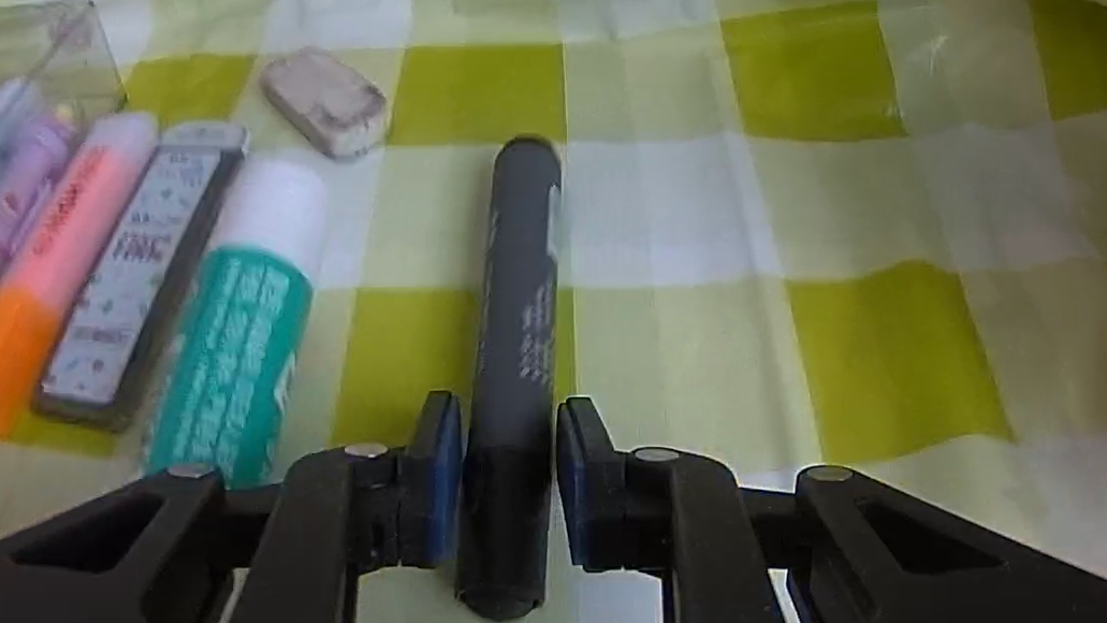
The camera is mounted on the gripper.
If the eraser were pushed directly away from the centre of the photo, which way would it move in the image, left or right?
left
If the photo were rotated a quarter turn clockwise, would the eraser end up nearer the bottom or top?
top
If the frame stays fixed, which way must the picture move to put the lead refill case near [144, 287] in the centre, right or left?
right
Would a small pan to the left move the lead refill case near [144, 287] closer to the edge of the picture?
no
